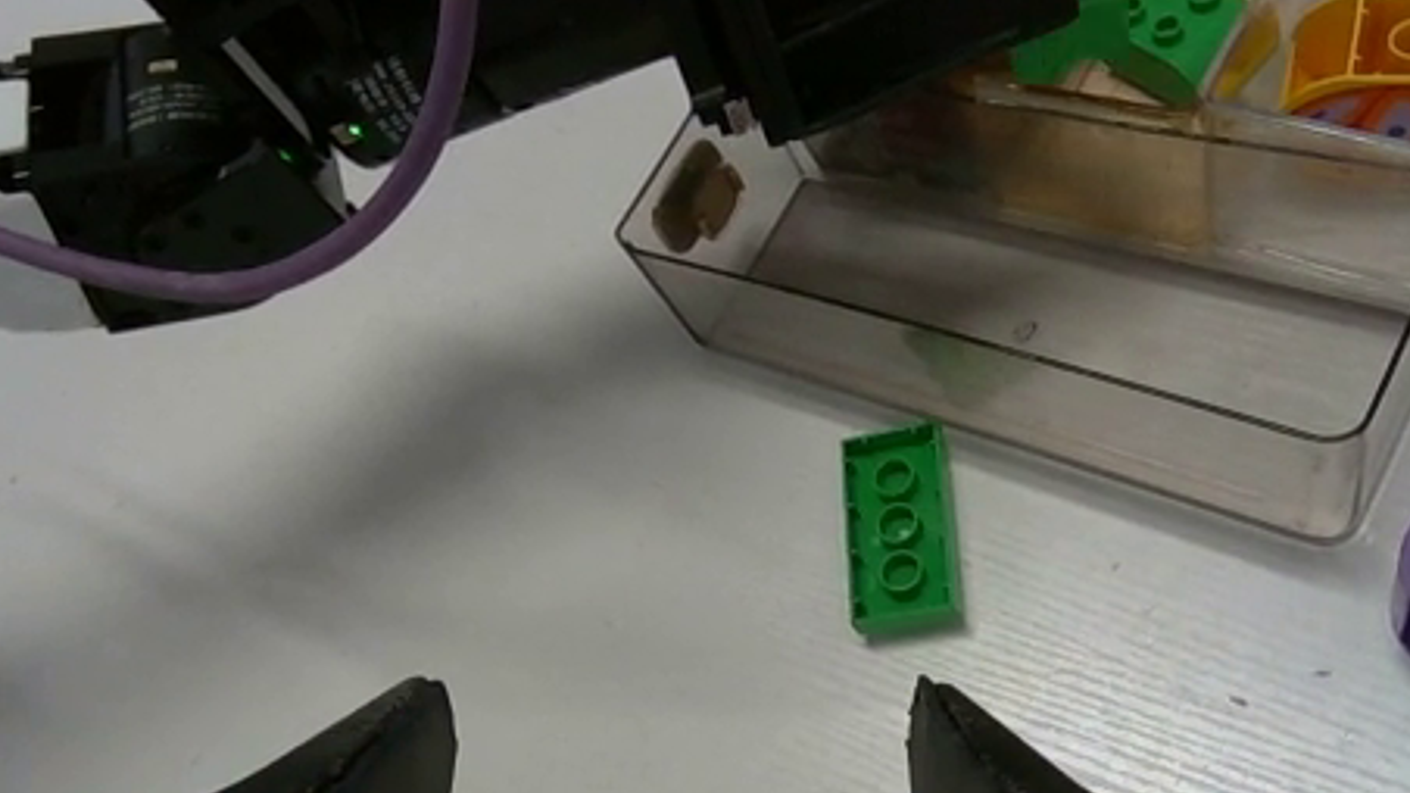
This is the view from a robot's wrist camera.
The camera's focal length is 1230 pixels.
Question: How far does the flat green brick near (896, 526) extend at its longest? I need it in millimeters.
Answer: 66 millimeters.

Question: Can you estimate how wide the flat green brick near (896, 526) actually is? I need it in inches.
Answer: 1.4 inches.

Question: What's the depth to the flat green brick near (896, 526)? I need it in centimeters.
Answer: 37.6 centimeters.

